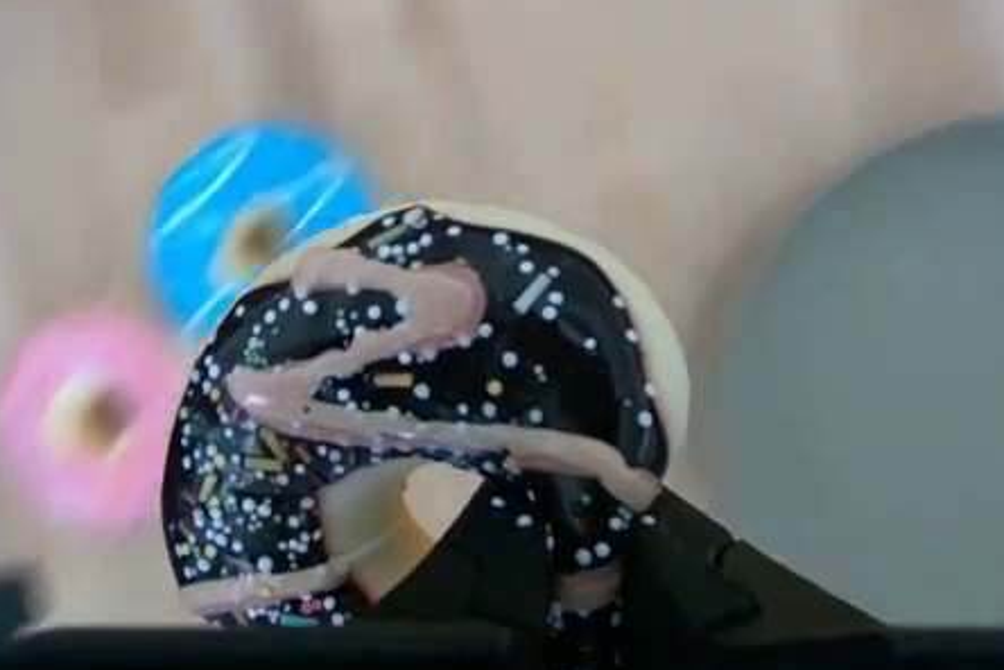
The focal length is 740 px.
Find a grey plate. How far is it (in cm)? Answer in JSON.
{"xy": [964, 381], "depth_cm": 26.0}
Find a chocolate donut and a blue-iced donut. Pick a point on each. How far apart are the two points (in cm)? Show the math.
Chocolate donut: at (435, 342), depth ≈ 8.6 cm
Blue-iced donut: at (270, 186), depth ≈ 24.8 cm
Offset in the image plane ≈ 8.7 cm
Depth offset = 24.8 - 8.6 = 16.2 cm
Distance = sqrt(offset in the image plane^2 + depth offset^2) = sqrt(8.7^2 + 16.2^2) = 18.4 cm
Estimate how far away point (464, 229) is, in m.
0.088
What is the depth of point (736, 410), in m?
0.259
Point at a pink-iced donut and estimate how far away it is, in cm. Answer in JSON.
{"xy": [93, 379], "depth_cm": 26.0}
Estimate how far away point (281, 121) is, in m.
0.273
